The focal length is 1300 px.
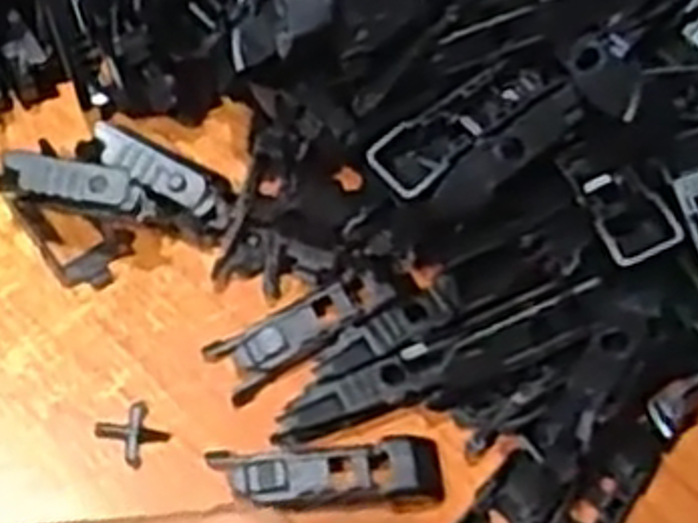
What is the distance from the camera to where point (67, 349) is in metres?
0.40

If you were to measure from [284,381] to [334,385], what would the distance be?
18mm

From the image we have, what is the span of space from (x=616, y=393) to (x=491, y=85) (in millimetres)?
95

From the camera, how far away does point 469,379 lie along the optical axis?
15.49 inches

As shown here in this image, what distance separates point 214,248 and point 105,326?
43mm

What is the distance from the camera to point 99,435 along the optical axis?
1.281 feet

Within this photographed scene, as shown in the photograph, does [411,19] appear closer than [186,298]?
Yes

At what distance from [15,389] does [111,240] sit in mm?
57

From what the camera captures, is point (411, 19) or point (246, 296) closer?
point (411, 19)

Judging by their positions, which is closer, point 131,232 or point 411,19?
point 411,19

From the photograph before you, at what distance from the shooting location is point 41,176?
38.6 centimetres

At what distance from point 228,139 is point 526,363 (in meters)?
0.12

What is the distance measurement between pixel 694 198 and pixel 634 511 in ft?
0.31

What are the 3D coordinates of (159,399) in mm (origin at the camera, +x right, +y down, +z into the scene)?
(-58, 43, 398)

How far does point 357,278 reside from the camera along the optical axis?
1.349 ft

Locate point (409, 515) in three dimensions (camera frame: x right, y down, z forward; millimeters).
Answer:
(17, 76, 397)

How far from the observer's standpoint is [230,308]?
41.1cm

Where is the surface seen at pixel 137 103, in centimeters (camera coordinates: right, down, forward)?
(-7.0, -5.2, 42.4)

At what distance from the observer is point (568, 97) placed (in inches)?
15.25

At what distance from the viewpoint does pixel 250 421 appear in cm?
39.8

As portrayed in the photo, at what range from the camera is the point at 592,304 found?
39.0cm
